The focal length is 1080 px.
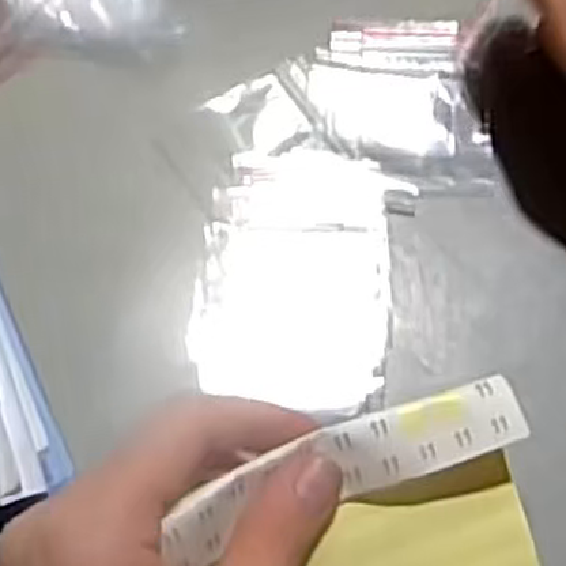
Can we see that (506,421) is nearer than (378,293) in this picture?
Yes

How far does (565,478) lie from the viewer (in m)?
0.366

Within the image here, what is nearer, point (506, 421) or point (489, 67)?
point (506, 421)

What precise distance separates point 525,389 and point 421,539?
72 millimetres

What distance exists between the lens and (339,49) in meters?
0.423

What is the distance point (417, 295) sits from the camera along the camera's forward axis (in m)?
0.387

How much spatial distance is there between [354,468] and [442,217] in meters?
0.115

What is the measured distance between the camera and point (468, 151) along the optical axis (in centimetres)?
40.4

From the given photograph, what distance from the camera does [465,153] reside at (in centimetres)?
40.4

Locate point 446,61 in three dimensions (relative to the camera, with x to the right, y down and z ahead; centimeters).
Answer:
(6.3, -8.4, 42.0)

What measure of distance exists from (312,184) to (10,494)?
154mm

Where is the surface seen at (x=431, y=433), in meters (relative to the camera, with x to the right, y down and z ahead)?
(0.046, 0.046, 0.328)

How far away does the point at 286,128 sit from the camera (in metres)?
0.408

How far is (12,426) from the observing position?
356 mm

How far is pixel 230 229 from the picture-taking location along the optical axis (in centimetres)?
39.3

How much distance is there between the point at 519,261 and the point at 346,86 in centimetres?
9.3

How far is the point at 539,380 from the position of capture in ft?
1.235

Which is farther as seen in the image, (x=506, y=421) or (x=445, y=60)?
(x=445, y=60)

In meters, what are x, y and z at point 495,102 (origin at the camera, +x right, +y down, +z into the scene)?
(0.081, -0.068, 0.417)

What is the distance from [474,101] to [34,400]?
196 mm

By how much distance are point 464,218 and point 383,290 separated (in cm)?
4.2
